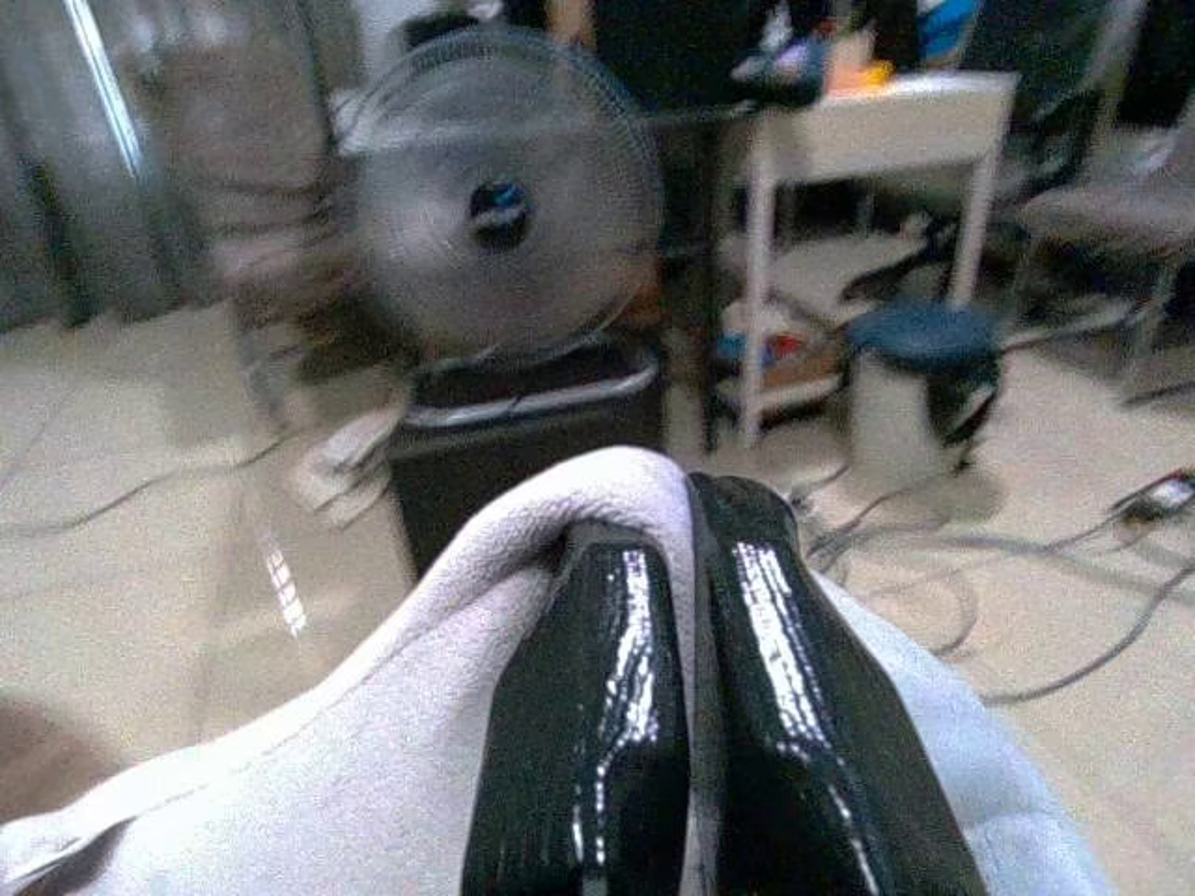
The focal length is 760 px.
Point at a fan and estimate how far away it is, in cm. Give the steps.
Pixel: (512, 195)
Edges: (359, 225), (654, 157)
Apparent size = sqrt((654 - 359)^2 + (225 - 157)^2) = 303 px
Actual size: about 41.9 cm
Distance = focal length * actual size / apparent size = 760 * 41.9 / 303 = 105.1 cm
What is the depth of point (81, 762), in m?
0.639
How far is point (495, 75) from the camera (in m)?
1.022
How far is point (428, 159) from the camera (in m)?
1.024
